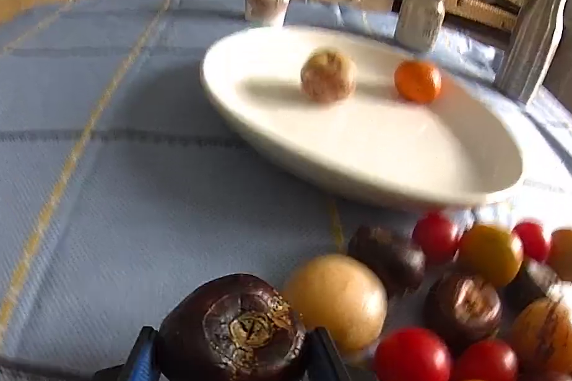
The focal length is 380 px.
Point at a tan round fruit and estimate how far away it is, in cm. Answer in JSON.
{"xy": [336, 294], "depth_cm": 13.9}
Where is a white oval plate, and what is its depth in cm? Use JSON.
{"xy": [370, 146], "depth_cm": 24.8}
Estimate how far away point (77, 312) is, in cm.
15.5
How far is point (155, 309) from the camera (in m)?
0.161
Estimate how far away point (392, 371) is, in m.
0.129
